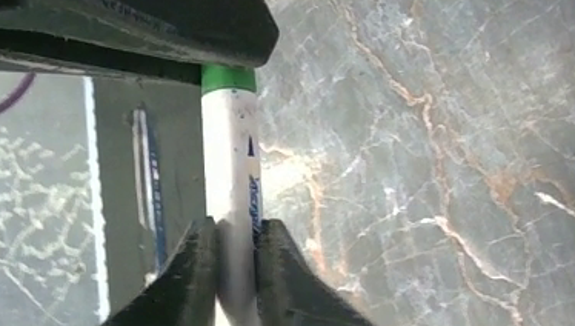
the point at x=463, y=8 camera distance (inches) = 10.1
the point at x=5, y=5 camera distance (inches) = 3.4
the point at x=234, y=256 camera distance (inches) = 5.5
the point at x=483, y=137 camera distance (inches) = 9.8
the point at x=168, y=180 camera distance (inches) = 14.7
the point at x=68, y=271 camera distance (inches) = 17.2
